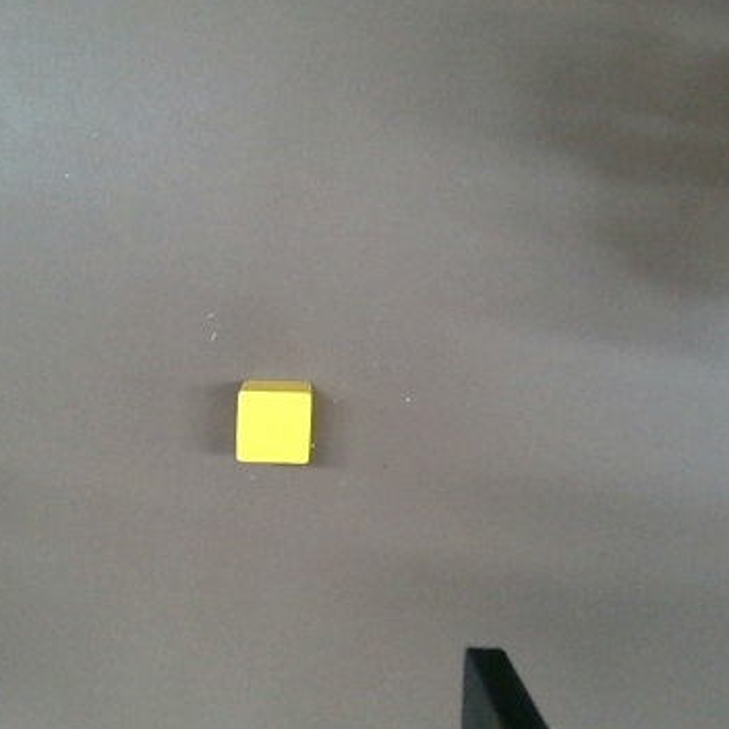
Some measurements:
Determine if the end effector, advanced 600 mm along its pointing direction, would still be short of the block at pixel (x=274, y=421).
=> no
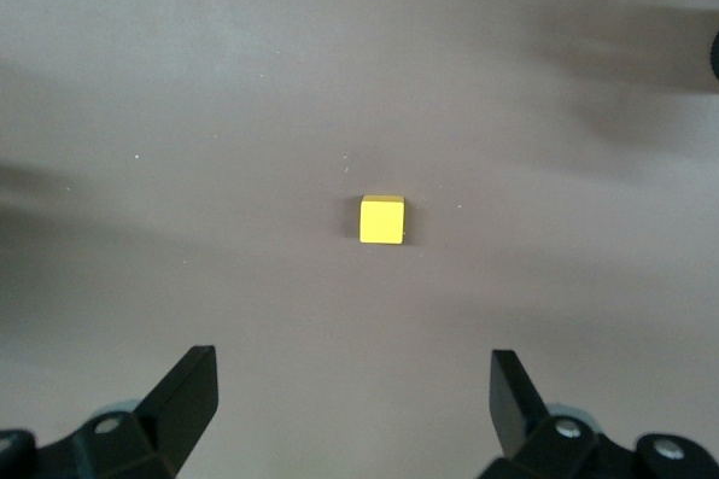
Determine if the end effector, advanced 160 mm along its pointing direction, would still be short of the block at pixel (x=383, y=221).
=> yes
